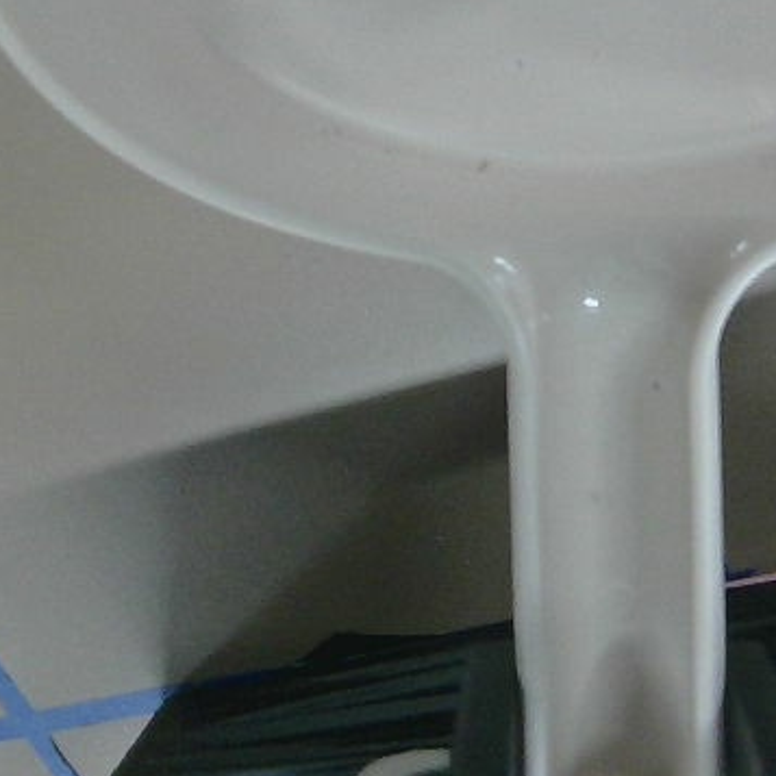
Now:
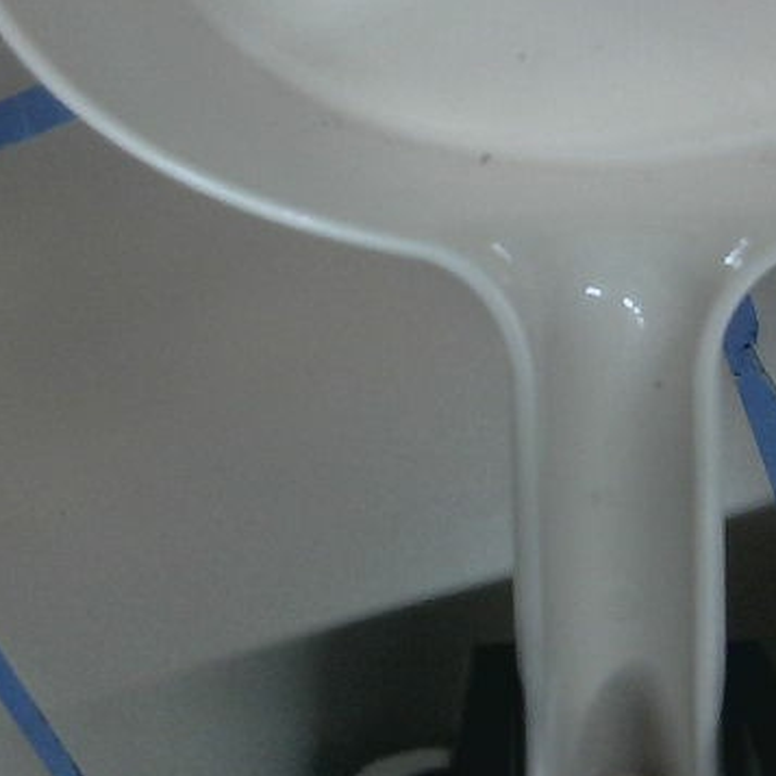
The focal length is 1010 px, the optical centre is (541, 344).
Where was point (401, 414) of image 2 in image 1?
[250, 229]
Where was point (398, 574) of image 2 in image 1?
[251, 393]
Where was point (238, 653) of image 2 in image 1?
[95, 467]
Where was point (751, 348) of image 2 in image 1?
hidden
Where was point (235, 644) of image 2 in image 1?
[92, 459]
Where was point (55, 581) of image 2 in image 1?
out of view
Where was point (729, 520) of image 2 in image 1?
hidden
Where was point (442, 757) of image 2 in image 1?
on the gripper
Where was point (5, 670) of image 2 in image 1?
out of view
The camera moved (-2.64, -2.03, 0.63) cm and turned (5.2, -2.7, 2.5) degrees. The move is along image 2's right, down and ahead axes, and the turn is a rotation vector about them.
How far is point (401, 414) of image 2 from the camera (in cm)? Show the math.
Match in image 1: (250, 229)
Lens distortion: small
Corrected for the turn = (250, 229) rotated by (-5.2, 2.7, -2.5) degrees = (300, 334)
Shift in x = 300 - 401 = -101 px
Pixels from centre = 300 - 541 = -241 px
Depth = (focal length · move right - pixels from centre · move ahead) / shift = (1010 · (-2.64) - (-241) · 0.63) / (-101) = (-2666.4 - (-151.83)) / (-101) = -2514.57 / (-101) = 24.9 cm
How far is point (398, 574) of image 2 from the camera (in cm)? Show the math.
Match in image 1: (251, 393)
Lens distortion: small
Corrected for the turn = (251, 393) rotated by (-5.2, 2.7, -2.5) degrees = (304, 496)
Shift in x = 304 - 398 = -94 px
Pixels from centre = 304 - 541 = -237 px
Depth = (focal length · move right - pixels from centre · move ahead) / shift = (1010 · (-2.64) - (-237) · 0.63) / (-94) = (-2666.4 - (-149.31)) / (-94) = -2517.09 / (-94) = 26.8 cm
